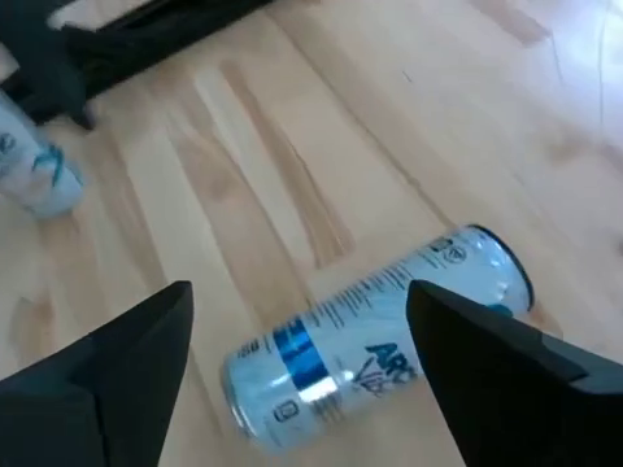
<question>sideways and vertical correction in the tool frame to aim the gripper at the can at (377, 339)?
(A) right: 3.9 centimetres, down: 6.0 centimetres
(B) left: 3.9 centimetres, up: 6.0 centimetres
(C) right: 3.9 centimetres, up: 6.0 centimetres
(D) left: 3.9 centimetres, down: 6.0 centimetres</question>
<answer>(A)</answer>
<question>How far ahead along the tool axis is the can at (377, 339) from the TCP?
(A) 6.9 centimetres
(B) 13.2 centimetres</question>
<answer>(A)</answer>
